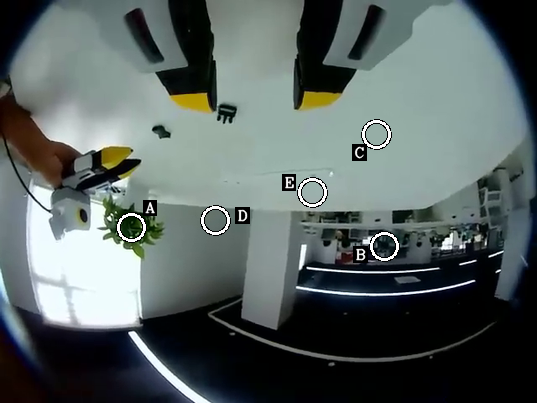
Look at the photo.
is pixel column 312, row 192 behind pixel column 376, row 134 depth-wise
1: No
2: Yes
2: Yes
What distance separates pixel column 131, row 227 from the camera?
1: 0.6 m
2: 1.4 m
1: 0.6 m
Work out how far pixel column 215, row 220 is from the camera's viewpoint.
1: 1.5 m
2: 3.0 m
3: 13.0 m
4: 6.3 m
2: 3.0 m
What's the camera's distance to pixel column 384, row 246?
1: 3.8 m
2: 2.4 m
1: 3.8 m
